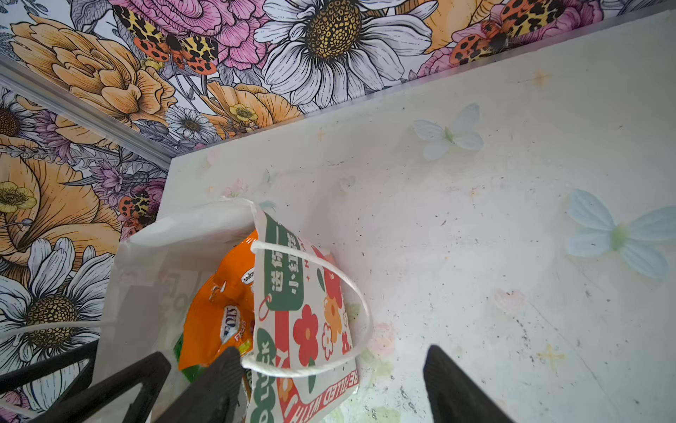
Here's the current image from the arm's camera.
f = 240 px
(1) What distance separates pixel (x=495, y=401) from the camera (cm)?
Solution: Somewhere near 28.6 centimetres.
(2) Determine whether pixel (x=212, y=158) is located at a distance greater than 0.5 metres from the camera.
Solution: Yes.
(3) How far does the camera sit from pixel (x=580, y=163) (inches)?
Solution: Approximately 12.4 inches.
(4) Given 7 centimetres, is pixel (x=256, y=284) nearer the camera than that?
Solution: No.
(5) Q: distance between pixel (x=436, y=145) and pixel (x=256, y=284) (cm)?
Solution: Roughly 37.4 centimetres in a straight line.
